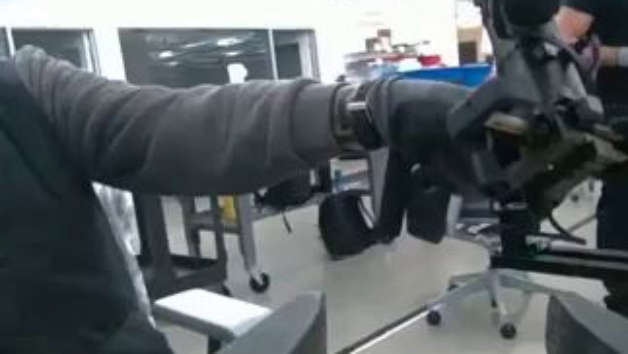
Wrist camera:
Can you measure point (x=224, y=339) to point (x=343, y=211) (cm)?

roughly 342.6 cm

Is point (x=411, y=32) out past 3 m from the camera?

yes

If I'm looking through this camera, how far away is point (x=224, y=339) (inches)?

roughly 29.8 in

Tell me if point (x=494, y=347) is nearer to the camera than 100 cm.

no

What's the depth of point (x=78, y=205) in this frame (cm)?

roughly 70.7 cm

